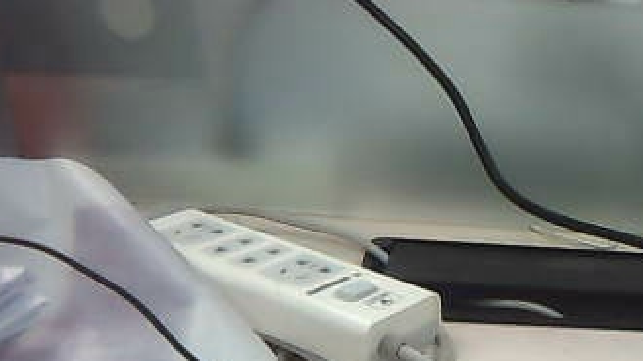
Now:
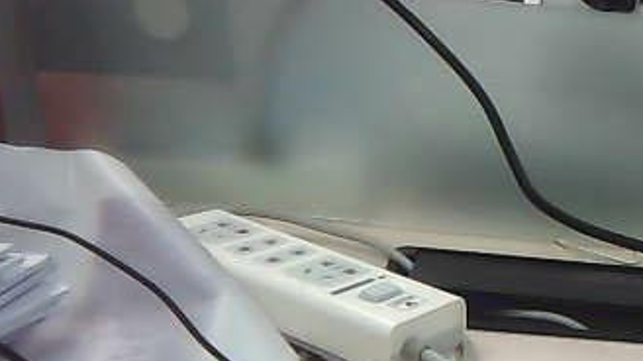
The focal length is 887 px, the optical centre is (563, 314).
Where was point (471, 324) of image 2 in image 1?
[447, 316]
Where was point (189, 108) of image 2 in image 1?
[158, 107]
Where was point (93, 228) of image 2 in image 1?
[67, 239]
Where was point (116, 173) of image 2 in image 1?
[89, 181]
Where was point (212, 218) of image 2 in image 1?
[186, 219]
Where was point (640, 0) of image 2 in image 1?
out of view
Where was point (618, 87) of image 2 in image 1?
[586, 73]
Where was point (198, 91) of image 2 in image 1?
[167, 89]
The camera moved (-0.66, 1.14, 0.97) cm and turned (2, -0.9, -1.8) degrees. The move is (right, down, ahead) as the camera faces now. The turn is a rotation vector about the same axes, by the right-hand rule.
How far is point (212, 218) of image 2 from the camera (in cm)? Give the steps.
Same point in image 1: (186, 219)
Lens distortion: small
With the camera's turn undone = (186, 219) rotated by (-2, 0.9, 1.8) degrees = (206, 239)
Disparity in y = 239 − 218 = 21 px
Pixels from centre = 239 − 314 = -75 px
Depth = (focal length × move down − pixels from centre × move ahead) ÷ disparity = (887 × 1.14 − (-75) × 0.97) ÷ 21 = (1011.18 − (-72.75)) ÷ 21 = 1083.93 ÷ 21 = 51.6 cm
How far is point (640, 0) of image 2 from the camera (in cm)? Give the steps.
Same point in image 1: out of view, so can't triangulate
Estimated depth ≈ 72.8 cm
